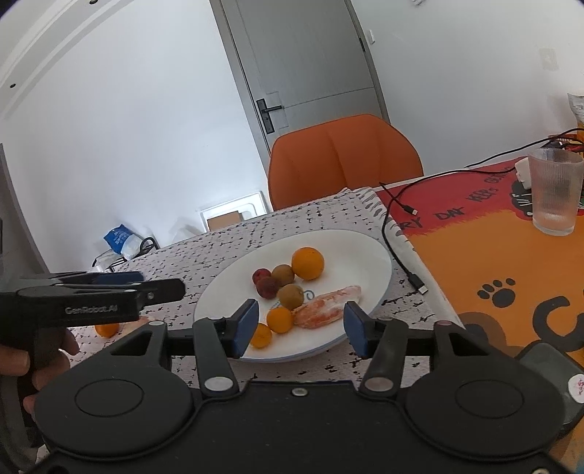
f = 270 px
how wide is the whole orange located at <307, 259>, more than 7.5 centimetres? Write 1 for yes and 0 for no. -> 0
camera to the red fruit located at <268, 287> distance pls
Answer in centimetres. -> It's roughly 30.1 centimetres from the lens.
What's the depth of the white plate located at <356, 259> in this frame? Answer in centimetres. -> Maybe 29.4 centimetres.
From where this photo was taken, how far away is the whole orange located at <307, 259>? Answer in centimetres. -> I'd estimate 30.3 centimetres.
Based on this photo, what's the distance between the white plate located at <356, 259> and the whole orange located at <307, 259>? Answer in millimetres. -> Straight line: 54 millimetres.
